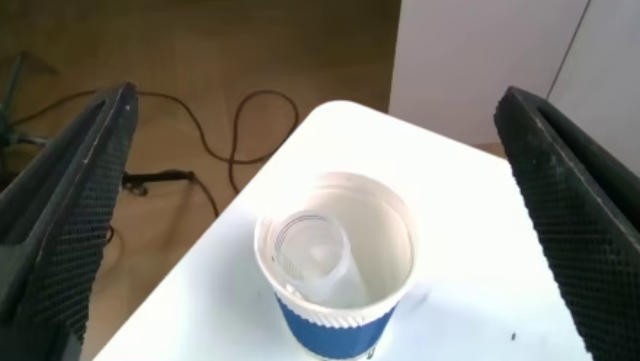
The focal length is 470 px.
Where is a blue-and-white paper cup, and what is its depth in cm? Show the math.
Position in the image: (336, 334)
Endpoints: (277, 297), (415, 232)
Apparent size = √((415 − 277)² + (297 − 232)²) = 153 px
True size ≈ 7.0 cm
Distance from the camera = focal length × true size ÷ apparent size = 470 × 7.0 ÷ 153 = 21.5 cm
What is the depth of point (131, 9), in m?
2.041
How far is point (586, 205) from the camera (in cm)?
8.5
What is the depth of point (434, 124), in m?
1.200
